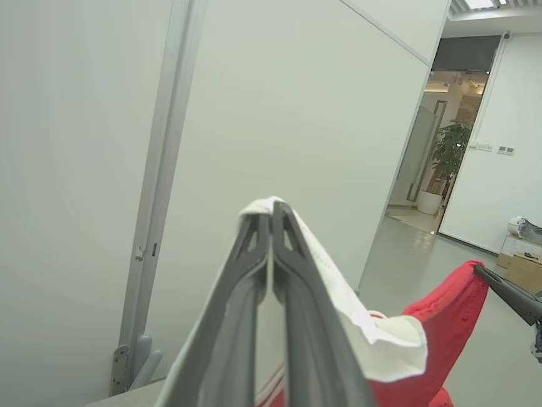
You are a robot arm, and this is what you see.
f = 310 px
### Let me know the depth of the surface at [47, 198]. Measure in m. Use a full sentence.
The distance from the camera to the surface at [47, 198] is 0.56 metres.

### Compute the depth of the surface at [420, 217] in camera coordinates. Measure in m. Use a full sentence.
The distance from the camera to the surface at [420, 217] is 4.59 metres.

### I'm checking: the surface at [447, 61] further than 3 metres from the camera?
Yes.

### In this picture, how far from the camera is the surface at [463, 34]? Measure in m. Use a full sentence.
The camera depth at the surface at [463, 34] is 3.84 metres.

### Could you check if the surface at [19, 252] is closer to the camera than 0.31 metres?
No.

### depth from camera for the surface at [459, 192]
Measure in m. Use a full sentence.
The distance from the camera to the surface at [459, 192] is 3.82 metres.

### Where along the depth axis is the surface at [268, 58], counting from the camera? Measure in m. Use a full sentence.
As far as I can tell, the surface at [268, 58] is 0.77 metres from the camera.

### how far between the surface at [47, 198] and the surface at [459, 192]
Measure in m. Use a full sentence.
The 3D distance between the surface at [47, 198] and the surface at [459, 192] comes to 4.26 metres.

